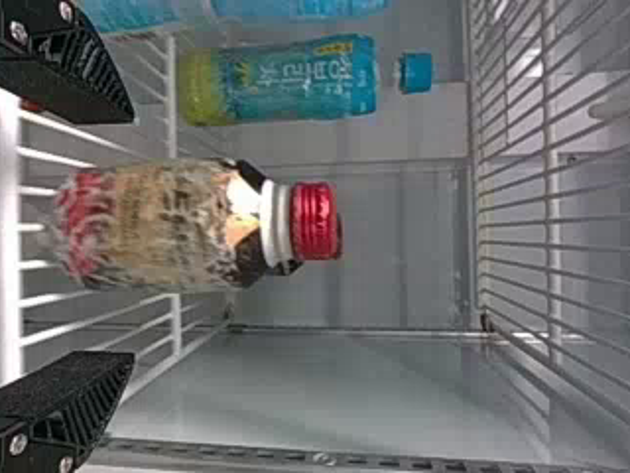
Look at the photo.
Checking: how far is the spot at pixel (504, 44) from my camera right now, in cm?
It's 39.5 centimeters away.

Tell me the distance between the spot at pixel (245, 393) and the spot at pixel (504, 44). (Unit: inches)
About 14.6 inches, straight-line.

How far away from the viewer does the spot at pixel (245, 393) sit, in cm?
I'd estimate 28.8 centimeters.

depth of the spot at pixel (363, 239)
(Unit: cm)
Around 51.3 centimeters.

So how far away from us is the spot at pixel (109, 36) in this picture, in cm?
That's 22.6 centimeters.

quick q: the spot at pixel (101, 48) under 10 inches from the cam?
Yep

